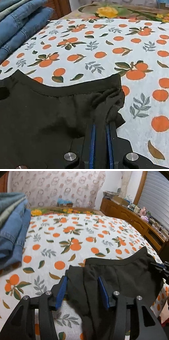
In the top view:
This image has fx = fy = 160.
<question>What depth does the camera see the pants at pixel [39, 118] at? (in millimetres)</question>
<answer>174 mm.</answer>
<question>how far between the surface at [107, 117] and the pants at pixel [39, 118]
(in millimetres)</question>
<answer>87 mm.</answer>
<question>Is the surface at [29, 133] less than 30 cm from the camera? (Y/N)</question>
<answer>Y.</answer>
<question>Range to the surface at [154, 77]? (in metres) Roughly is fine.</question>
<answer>0.20 m.</answer>
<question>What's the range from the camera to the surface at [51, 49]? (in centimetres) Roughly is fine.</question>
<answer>32 cm.</answer>
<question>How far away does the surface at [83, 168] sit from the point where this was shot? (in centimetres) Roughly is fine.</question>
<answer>7 cm.</answer>
